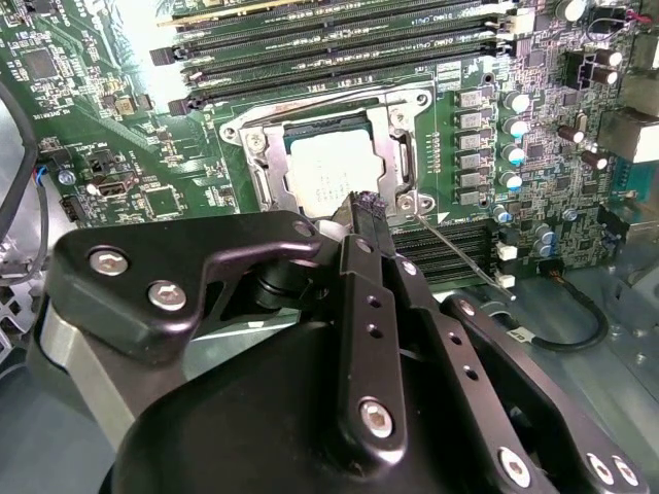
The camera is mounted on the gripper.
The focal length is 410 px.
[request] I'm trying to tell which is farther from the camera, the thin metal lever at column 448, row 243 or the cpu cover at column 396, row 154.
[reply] the thin metal lever
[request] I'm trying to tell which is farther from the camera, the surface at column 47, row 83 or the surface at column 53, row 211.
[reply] the surface at column 53, row 211
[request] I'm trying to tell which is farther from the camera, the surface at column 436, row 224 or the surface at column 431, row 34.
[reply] the surface at column 436, row 224
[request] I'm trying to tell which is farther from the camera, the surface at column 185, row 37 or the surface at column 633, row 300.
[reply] the surface at column 633, row 300
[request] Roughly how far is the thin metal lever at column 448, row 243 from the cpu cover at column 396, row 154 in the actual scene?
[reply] 2.5 in
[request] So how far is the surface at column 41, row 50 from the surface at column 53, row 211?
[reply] 3.5 in
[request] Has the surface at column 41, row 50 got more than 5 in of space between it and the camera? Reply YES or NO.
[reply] YES
